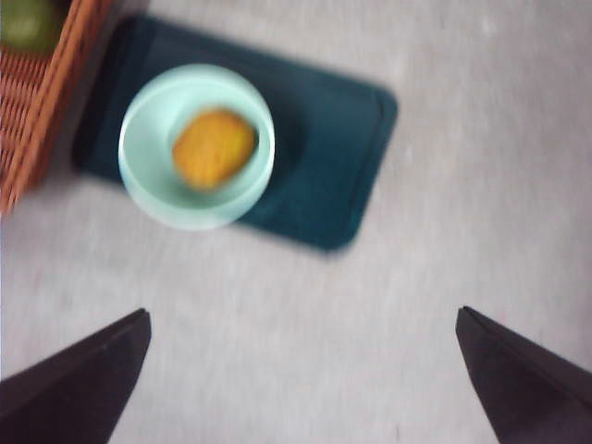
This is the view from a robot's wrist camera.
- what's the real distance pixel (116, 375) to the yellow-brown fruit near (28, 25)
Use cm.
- Straight line: 34.5 cm.
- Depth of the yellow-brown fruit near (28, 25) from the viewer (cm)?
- 33.1 cm or so.
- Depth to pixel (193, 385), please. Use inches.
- Roughly 14.6 in.
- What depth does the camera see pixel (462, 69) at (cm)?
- Roughly 37.3 cm from the viewpoint.
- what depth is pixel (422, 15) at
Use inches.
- Its depth is about 14.8 in.
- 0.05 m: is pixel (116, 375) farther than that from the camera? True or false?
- true
